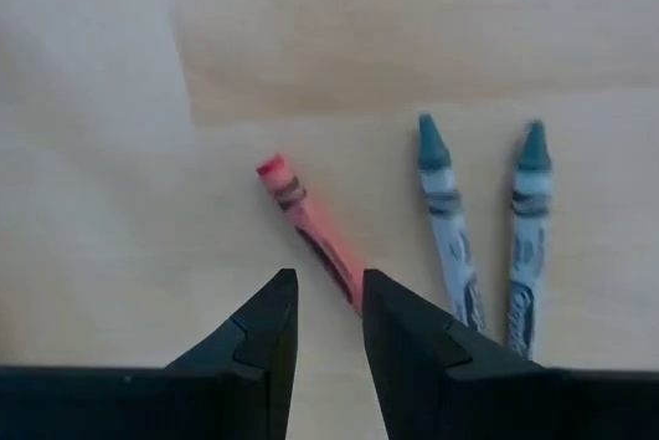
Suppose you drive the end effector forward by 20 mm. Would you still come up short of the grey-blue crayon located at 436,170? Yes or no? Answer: no
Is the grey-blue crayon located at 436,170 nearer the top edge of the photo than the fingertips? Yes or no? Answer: yes
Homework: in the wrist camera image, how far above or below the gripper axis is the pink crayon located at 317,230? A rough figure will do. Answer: 12 mm up
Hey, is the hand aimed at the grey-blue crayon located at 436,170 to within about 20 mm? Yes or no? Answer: no
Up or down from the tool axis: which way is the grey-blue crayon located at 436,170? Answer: up
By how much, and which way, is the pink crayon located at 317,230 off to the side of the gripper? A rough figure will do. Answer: 4 mm left
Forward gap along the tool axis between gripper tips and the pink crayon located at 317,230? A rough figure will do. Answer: 14 mm
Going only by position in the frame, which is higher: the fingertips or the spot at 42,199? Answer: the spot at 42,199
